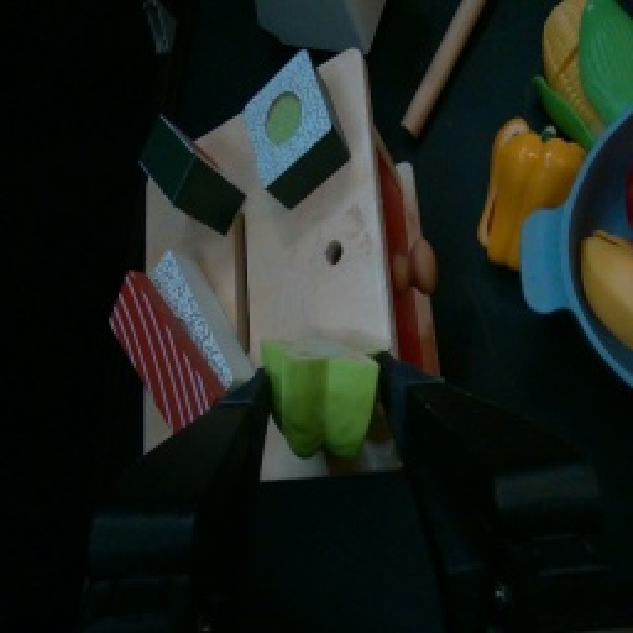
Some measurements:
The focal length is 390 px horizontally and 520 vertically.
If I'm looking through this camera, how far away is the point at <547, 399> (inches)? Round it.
about 9 inches

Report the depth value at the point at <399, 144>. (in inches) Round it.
about 11 inches

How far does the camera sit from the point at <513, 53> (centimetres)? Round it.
about 24 centimetres

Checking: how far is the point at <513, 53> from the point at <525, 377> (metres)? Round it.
about 0.15 metres

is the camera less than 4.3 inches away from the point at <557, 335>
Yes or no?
no

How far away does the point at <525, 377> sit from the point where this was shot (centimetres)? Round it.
about 22 centimetres

